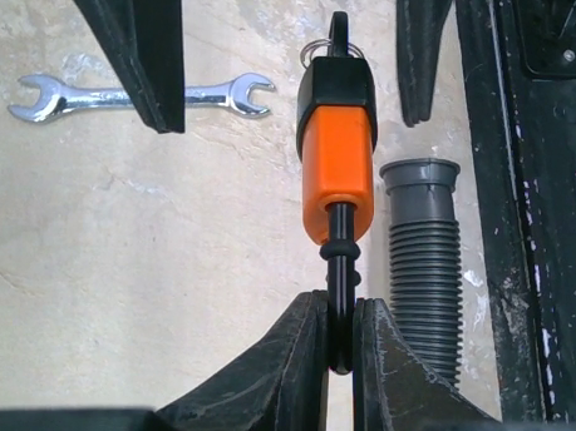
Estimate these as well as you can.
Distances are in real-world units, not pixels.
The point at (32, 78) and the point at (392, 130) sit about 0.249 m from each other.
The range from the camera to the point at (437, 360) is 0.311 m.
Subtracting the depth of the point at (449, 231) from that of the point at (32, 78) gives 0.060 m.
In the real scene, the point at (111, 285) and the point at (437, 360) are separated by 0.209 m, point to point.
